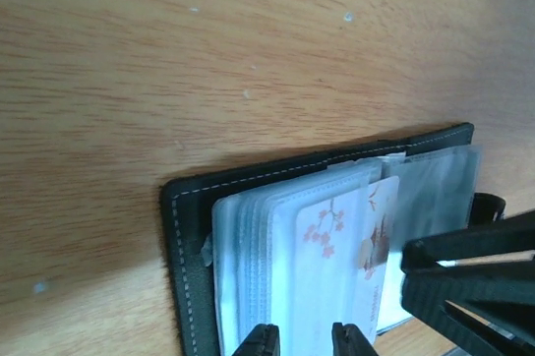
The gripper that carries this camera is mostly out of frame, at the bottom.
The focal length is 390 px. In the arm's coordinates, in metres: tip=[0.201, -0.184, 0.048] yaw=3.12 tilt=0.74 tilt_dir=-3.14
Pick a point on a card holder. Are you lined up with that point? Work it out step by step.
Card holder: at (187, 197)
Where the gripper would land if lowered straight down: (237, 288)
Error right in the picture ≈ -0.009 m
Error up in the picture ≈ 0.031 m
Picture right, in the arm's axes = (cos(yaw), sin(yaw)) = (cos(3.12), sin(3.12)) = (-1.000, 0.022)
Picture up, in the arm's axes = (-sin(yaw), cos(yaw)) = (-0.022, -1.000)
Move = error right × picture right + error up × picture up = -0.009 × (-1.000, 0.022) + 0.031 × (-0.022, -1.000) = (0.008, -0.031) m
Goal = tip + move = (0.201, -0.184) + (0.008, -0.031) = (0.209, -0.215) m
Distance to move = √(0.008² + (-0.031)²) = 0.032 m
Lined up (within 0.02 m)? 0.032 ≥ 0.02, so no
